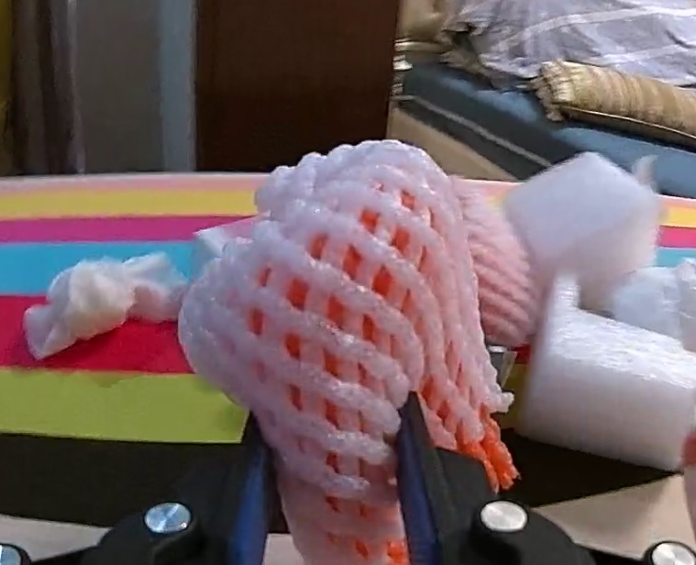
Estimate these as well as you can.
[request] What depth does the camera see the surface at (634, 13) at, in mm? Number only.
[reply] 1600
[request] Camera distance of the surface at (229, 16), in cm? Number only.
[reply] 64.1
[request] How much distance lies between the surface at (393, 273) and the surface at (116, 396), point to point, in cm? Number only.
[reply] 19.4
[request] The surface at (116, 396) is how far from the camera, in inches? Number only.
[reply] 10.0
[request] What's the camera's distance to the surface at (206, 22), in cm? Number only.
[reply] 63.8
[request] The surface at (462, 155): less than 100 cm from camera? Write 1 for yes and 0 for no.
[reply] 0
